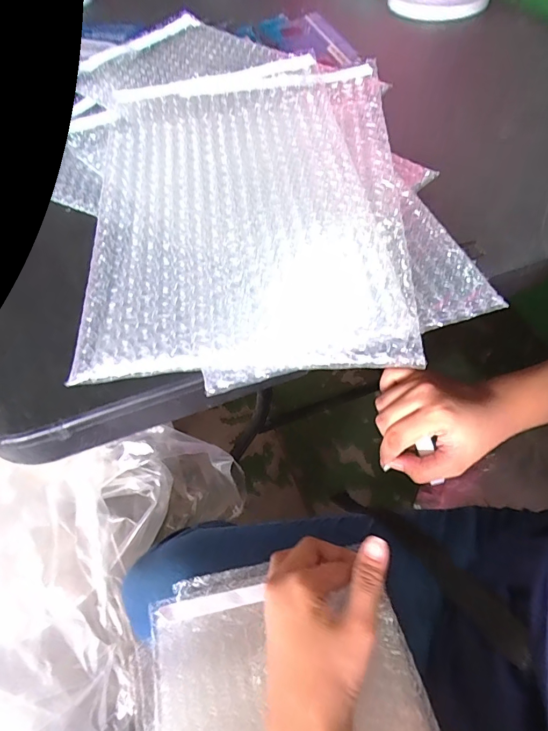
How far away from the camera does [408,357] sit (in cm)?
22.5

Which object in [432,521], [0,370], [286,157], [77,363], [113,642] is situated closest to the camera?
[77,363]

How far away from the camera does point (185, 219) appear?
28.7 cm

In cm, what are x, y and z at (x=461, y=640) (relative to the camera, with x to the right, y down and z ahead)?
(13.8, 20.1, 30.6)

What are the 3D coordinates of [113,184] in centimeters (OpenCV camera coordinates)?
(-12.1, -13.7, 31.6)

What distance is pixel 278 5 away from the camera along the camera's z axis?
779mm

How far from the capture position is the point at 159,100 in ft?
1.212

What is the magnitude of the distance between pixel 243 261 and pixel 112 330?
3.48 inches

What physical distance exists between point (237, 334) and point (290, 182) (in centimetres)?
13.1

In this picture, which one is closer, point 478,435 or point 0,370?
point 0,370

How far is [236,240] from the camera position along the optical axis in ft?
0.884

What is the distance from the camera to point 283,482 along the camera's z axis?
97.2 cm

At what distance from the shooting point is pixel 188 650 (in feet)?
1.058

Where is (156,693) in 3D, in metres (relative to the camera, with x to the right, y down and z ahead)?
(-0.087, 0.241, 0.306)

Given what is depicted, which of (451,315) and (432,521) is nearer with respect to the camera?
(451,315)

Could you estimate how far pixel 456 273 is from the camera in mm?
268

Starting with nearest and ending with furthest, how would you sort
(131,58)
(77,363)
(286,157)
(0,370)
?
(77,363) < (0,370) < (286,157) < (131,58)

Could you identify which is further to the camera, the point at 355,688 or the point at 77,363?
the point at 355,688

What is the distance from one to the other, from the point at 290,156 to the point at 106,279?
0.527ft

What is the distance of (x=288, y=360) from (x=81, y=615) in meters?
0.485

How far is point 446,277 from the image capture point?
0.267m

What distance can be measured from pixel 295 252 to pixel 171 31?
409 millimetres

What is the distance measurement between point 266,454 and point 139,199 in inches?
30.20
